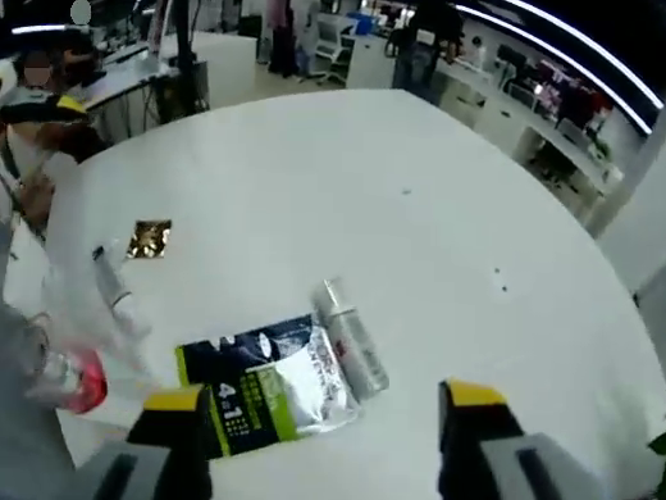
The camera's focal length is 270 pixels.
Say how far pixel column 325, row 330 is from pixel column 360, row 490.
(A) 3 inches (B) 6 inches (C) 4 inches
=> (B) 6 inches
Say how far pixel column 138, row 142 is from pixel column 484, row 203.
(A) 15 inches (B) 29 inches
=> (B) 29 inches
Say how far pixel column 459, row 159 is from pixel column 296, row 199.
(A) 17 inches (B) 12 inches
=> (A) 17 inches
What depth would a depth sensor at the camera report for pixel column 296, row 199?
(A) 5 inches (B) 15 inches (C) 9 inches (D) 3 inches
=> (B) 15 inches
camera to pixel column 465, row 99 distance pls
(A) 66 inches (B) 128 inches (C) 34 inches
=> (B) 128 inches
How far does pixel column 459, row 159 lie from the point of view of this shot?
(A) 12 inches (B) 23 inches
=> (B) 23 inches
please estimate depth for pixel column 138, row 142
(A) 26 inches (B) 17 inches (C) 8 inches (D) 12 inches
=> (B) 17 inches
